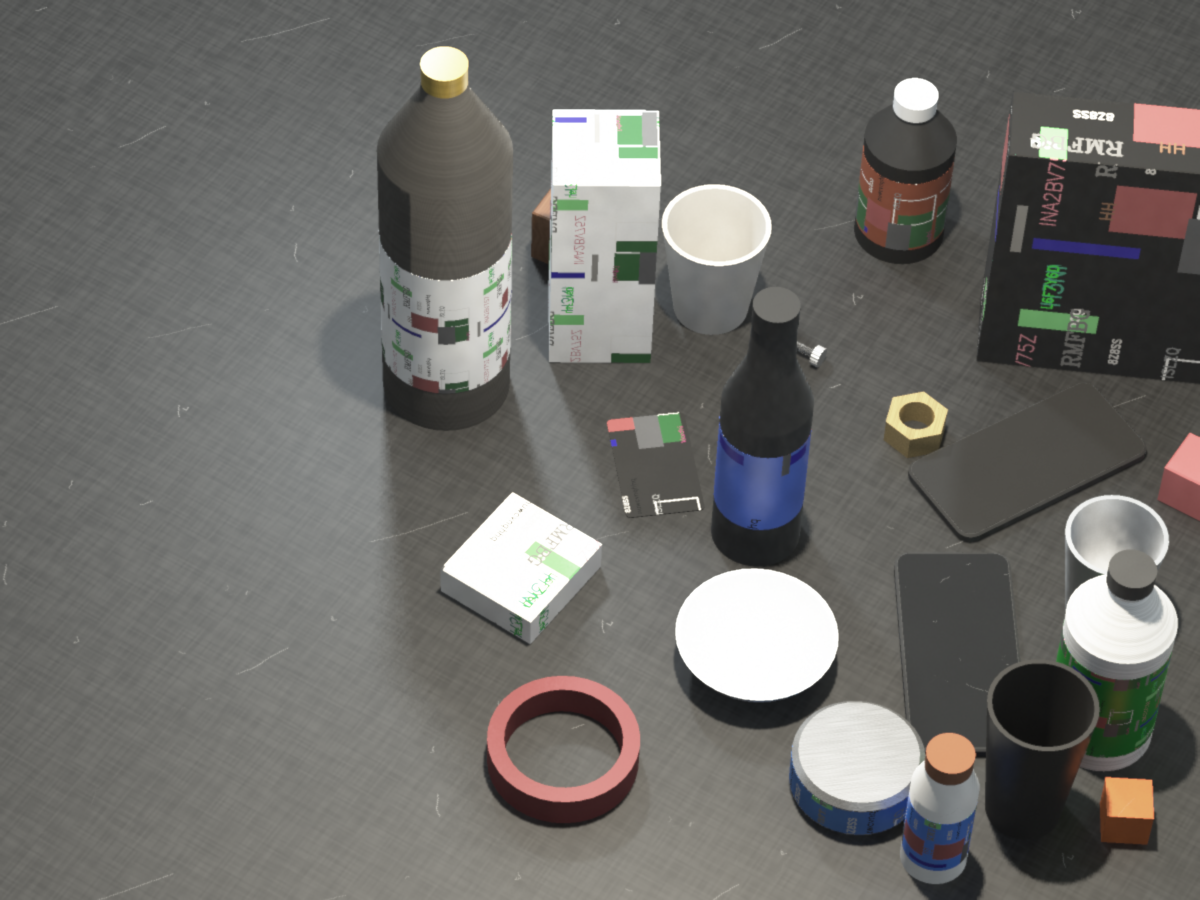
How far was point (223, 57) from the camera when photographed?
286.9cm

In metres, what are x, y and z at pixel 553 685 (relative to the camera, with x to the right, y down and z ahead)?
(-0.030, 0.151, 2.487)

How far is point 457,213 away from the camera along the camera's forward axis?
97.63 inches

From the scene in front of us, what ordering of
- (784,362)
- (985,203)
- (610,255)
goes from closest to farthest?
1. (784,362)
2. (610,255)
3. (985,203)

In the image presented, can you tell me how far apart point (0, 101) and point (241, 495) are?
41.5 cm

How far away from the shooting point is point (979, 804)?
2467 millimetres

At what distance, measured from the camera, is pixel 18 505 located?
2598 millimetres

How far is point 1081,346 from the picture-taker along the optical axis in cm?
267.7

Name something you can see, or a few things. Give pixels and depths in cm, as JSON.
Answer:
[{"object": "box", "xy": [603, 235], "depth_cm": 258.8}]

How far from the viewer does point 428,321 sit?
256.2 centimetres

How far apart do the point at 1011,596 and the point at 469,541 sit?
1.184 feet

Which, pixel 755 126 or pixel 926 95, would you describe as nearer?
pixel 926 95

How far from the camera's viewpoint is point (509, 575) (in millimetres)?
2540

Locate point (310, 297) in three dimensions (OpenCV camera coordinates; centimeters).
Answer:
(-20.4, -10.7, 272.2)

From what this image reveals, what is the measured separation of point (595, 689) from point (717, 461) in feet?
0.571

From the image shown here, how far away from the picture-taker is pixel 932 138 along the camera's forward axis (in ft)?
8.789

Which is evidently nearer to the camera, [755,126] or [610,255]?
[610,255]

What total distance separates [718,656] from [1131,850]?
29.6 centimetres
